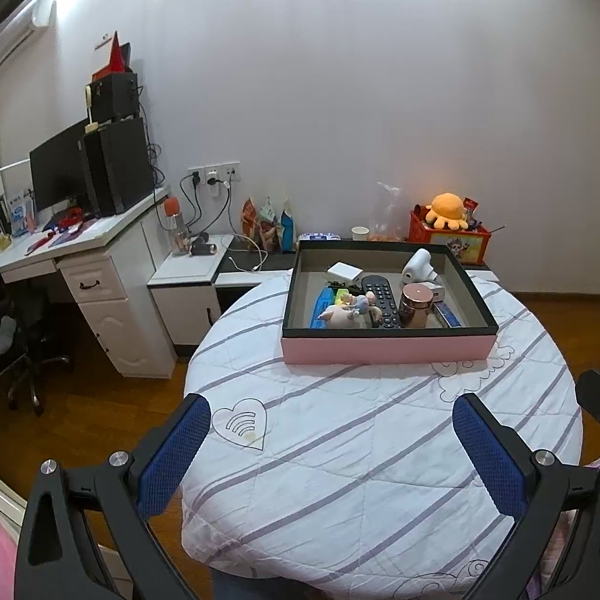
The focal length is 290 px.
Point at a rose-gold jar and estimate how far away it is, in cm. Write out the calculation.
Position in the image: (416, 300)
Endpoints: (399, 301), (427, 309)
Span in the image = sqrt((427 - 399)^2 + (309 - 301)^2) = 29 px
True span: about 4.2 cm
Distance = focal length * true span / span in the image = 290 * 4.2 / 29 = 42.0 cm
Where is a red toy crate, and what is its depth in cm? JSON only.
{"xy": [466, 243], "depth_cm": 114.3}
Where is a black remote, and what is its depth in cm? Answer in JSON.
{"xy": [384, 295], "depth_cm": 44.3}
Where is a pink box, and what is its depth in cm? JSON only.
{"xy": [469, 342], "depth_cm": 35.1}
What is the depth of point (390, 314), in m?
0.415
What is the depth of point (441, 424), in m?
0.299
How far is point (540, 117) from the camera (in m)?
0.925
